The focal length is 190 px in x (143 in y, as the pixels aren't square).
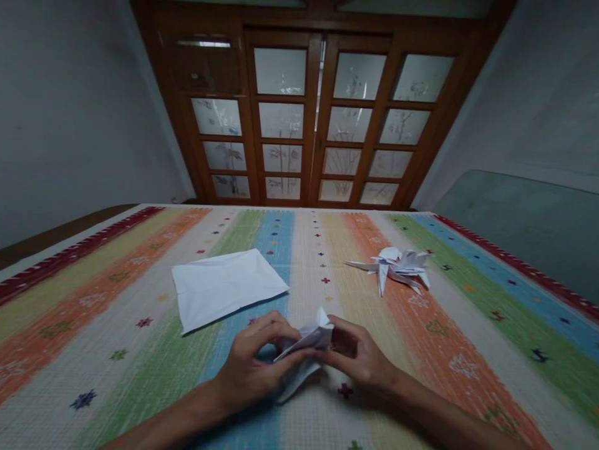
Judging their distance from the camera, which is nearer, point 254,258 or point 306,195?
point 254,258

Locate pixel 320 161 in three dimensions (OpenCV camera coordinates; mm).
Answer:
(226, -906, 2102)

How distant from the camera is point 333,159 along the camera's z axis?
6.829ft

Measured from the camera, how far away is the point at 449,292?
17.73 inches

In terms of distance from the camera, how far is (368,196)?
237.9cm

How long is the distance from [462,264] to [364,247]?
0.28 m

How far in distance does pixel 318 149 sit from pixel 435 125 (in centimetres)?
108.7

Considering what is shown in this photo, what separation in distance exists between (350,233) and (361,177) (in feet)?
5.88

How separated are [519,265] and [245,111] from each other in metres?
2.23

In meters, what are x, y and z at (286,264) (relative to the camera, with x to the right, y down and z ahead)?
(-0.034, 0.140, 0.517)

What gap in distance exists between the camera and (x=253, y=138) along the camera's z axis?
6.316ft

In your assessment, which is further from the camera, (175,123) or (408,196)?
(408,196)

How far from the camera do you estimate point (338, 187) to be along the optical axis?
2.37 m

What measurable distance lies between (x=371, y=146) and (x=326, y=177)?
60.5 cm

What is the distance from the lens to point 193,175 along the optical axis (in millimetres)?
2228

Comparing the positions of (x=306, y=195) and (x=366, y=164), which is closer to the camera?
(x=366, y=164)

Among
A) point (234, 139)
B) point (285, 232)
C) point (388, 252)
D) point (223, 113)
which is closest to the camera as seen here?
point (388, 252)

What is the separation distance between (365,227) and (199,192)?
2244 mm

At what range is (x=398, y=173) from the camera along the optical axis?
216.8 cm

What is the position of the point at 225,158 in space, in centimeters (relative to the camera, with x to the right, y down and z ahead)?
(-77.6, -92.9, 208.5)

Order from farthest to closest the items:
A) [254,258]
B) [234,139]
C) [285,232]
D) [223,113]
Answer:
[234,139] > [223,113] > [285,232] > [254,258]

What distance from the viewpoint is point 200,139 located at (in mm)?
1965

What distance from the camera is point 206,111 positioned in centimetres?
175.3
